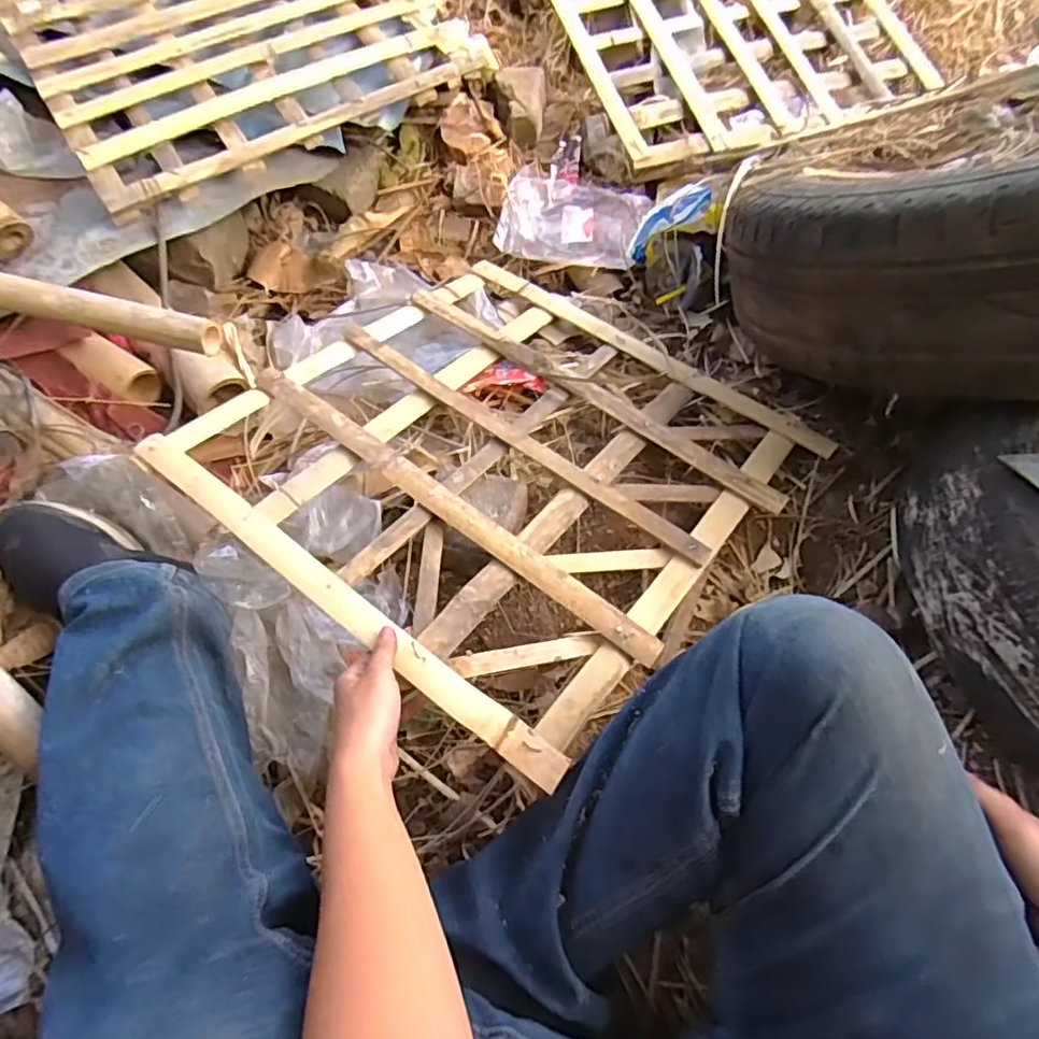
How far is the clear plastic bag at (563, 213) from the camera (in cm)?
94.3
